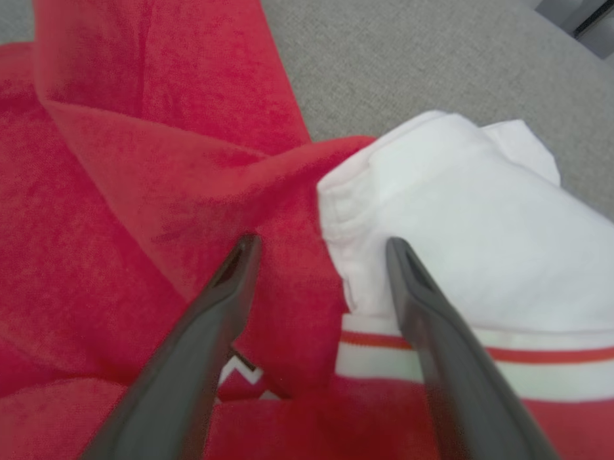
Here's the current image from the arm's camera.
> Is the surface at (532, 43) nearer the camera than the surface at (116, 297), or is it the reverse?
surface at (116, 297)
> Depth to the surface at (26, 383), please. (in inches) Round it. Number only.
4
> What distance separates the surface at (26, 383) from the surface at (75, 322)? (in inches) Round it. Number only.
1
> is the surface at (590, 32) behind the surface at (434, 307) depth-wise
Yes
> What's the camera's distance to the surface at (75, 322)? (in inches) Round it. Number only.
4
